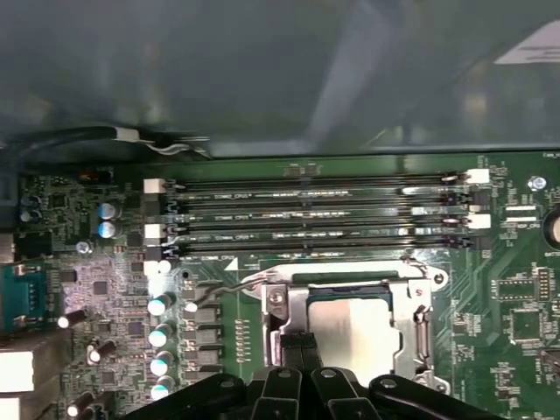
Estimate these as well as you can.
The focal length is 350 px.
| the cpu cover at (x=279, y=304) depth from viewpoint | 7 inches |
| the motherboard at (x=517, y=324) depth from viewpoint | 7 inches |
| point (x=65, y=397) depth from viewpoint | 7 inches |
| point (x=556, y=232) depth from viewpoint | 7 inches |
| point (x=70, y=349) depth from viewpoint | 7 inches |
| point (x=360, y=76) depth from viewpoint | 3 inches |
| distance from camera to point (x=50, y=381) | 6 inches |
